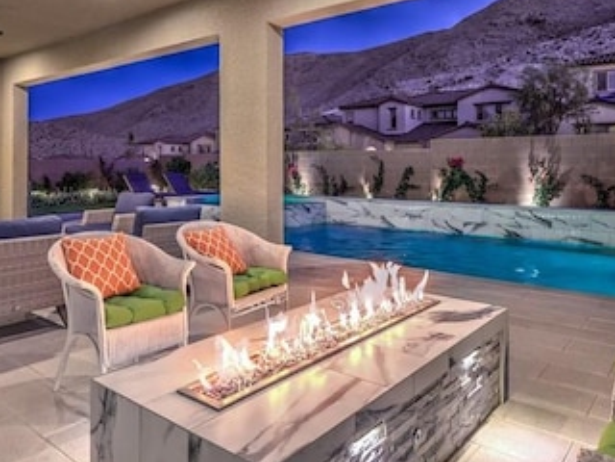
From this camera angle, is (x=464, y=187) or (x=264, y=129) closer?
(x=264, y=129)

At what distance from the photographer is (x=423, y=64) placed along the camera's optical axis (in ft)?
70.6

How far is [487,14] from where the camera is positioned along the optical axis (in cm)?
2043

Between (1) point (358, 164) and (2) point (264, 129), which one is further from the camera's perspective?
(1) point (358, 164)

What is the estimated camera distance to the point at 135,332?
294 centimetres

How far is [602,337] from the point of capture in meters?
3.84

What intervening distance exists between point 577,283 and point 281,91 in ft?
14.4

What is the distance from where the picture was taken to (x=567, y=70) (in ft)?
47.7

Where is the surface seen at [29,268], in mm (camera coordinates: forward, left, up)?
(3618, 1973, -248)

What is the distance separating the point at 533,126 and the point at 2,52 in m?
13.5

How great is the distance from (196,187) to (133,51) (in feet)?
33.1

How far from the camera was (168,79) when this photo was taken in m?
16.7

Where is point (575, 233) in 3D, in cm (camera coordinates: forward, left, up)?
(962, -481, 2)

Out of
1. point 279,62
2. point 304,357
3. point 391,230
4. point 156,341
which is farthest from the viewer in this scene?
point 391,230

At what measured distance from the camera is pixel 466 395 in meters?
2.44

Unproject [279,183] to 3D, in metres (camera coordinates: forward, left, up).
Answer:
(5.34, 0.30, 0.52)

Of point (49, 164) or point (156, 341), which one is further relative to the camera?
point (49, 164)

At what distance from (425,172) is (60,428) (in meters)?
11.6

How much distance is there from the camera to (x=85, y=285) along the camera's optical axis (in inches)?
109

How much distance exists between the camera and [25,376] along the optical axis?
10.1 feet

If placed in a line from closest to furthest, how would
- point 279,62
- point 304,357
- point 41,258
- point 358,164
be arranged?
point 304,357, point 41,258, point 279,62, point 358,164

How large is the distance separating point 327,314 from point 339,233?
29.3ft

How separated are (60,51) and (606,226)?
9524 millimetres
